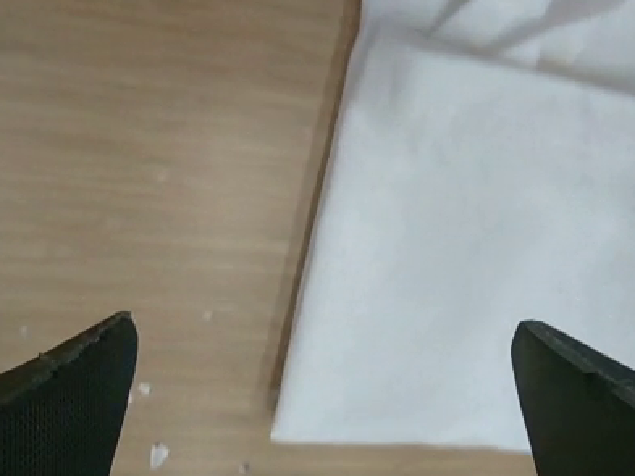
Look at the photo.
Q1. Which object has the greater depth, pixel (x=104, y=123) or pixel (x=406, y=320)?
[a] pixel (x=104, y=123)
[b] pixel (x=406, y=320)
A1. b

Q2. Which object has the greater depth, pixel (x=432, y=94) or pixel (x=193, y=310)?
[a] pixel (x=193, y=310)
[b] pixel (x=432, y=94)
A2. a

Q3. Which object has the greater depth, pixel (x=365, y=207) or pixel (x=128, y=439)?
[a] pixel (x=128, y=439)
[b] pixel (x=365, y=207)
A3. a

Q4. What's the spatial distance between pixel (x=104, y=123) and pixel (x=365, y=207)?
[a] 11.4 cm
[b] 21.1 cm
[c] 39.1 cm
[d] 6.1 cm
A4. a

Q5. Please determine how far apart pixel (x=128, y=439) and pixel (x=432, y=94) are.
[a] 52.4 cm
[b] 22.7 cm
[c] 34.5 cm
A5. b

